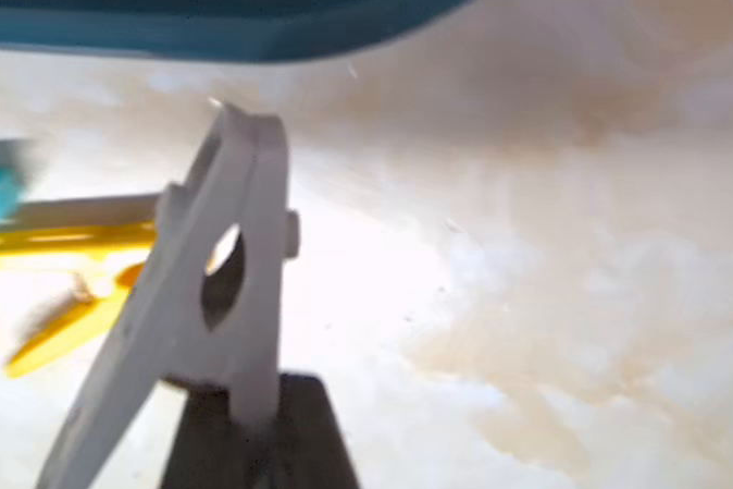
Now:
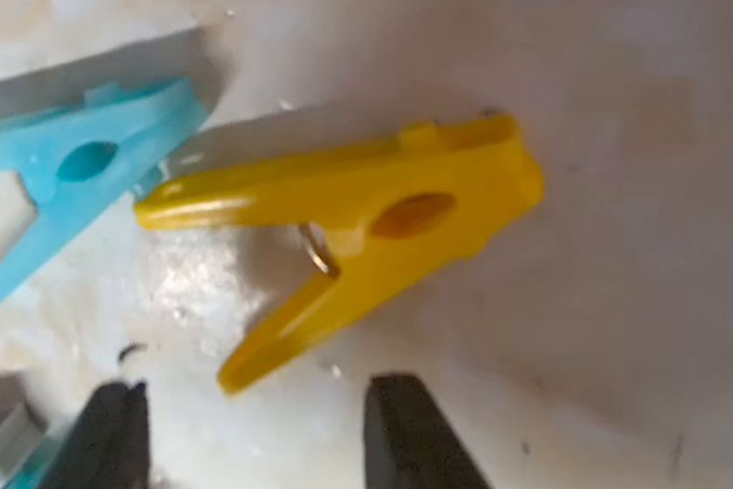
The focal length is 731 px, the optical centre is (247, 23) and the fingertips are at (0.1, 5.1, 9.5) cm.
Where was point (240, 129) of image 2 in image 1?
[45, 205]
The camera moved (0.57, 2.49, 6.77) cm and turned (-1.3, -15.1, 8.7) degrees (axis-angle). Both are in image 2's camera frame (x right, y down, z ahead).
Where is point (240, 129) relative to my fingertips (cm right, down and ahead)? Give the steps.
Same point in image 1: (45, 205)
Lens distortion: small, but non-square pixels can throw off triangulation
Estimated depth ≈ 11.2 cm
Right of the camera = (x - centre x) · depth / focal length = (240 - 247) · 11.2 / 731 = -0.1 cm
Down from the camera = (y - centre y) · depth / focal length = (129 - 23) · 11.2 / 731 = 1.6 cm
From the fingertips = (right, down, depth) - fingertips = (-0.1, 1.6, 11.2) - (0.1, 5.1, 9.5) = (-0.2, -3.5, 1.7) cm
Between the fingers? no
